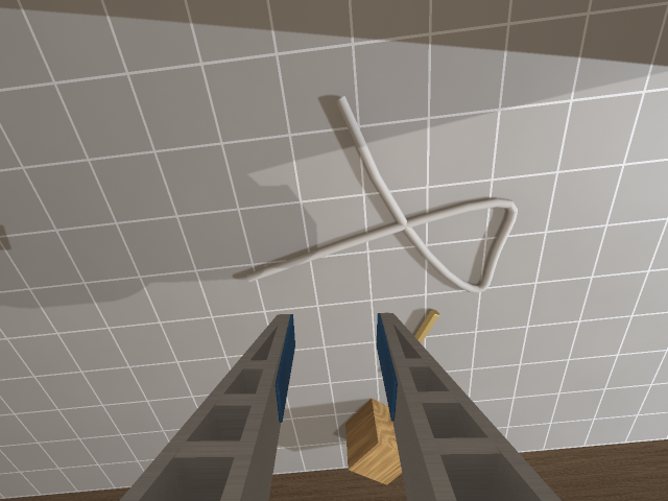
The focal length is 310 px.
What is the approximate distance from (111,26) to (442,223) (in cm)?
21.1

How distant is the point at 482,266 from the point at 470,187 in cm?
6.0

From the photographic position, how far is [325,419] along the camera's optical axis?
0.28 meters

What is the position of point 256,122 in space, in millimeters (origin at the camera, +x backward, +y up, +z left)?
(-175, 72, 44)

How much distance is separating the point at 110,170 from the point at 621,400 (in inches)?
17.49

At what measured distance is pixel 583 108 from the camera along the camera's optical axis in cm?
17.5

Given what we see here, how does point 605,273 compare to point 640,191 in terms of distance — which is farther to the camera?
point 605,273

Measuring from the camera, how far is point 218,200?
0.19 meters

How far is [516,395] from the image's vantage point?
0.27 metres

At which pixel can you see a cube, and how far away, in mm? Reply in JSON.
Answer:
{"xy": [373, 444], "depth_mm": 239}

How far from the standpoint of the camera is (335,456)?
305mm

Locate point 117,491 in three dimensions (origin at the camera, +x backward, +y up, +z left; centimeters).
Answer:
(-150.9, -117.7, 106.0)

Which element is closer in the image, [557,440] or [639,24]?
[639,24]

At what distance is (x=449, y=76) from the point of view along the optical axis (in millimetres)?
167

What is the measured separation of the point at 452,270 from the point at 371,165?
0.318ft

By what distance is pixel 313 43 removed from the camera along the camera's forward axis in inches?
6.26

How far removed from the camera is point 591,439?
0.991 ft

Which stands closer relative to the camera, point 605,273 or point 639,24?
point 639,24
